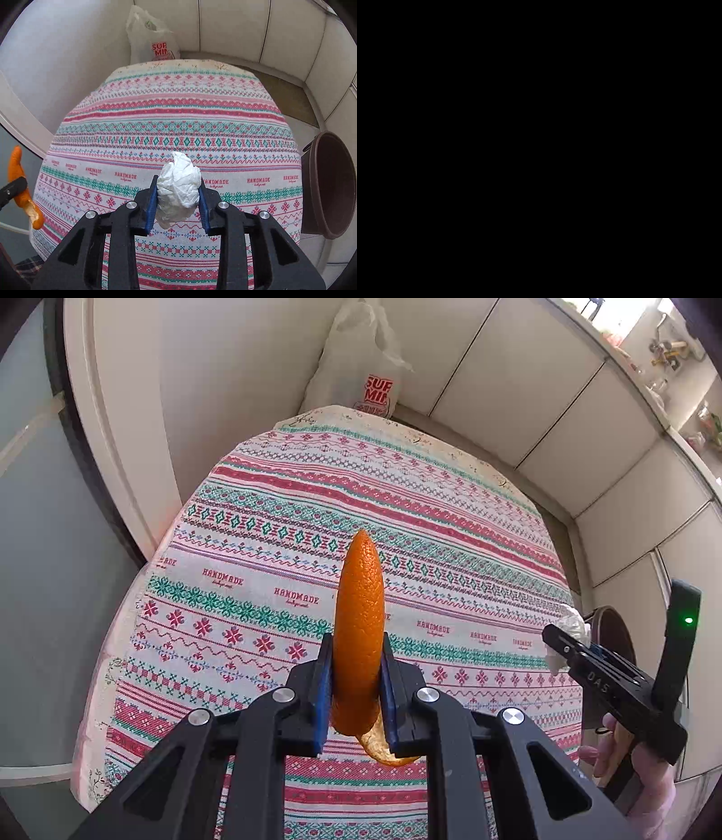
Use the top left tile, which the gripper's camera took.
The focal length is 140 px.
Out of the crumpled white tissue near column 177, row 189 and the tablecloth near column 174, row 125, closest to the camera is the crumpled white tissue.
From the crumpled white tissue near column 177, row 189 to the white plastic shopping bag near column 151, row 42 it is 788mm.
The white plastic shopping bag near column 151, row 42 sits 590mm from the camera.
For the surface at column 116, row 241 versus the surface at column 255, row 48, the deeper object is the surface at column 255, row 48.
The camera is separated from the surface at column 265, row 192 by 179mm.
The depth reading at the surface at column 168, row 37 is 594mm.
